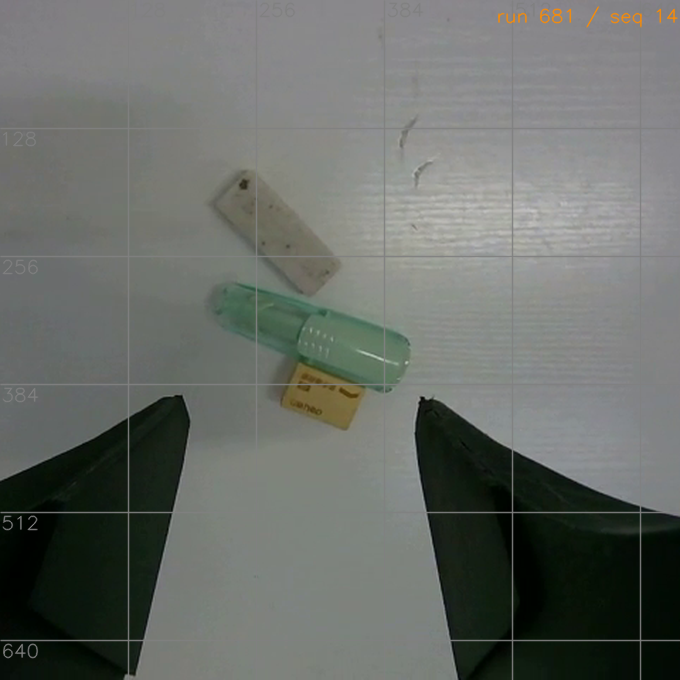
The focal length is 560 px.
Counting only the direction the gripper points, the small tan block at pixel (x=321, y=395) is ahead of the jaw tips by 55 mm.
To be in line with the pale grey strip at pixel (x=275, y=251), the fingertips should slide 11 mm to the left.
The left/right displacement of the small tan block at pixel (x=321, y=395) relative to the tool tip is 7 mm to the right.
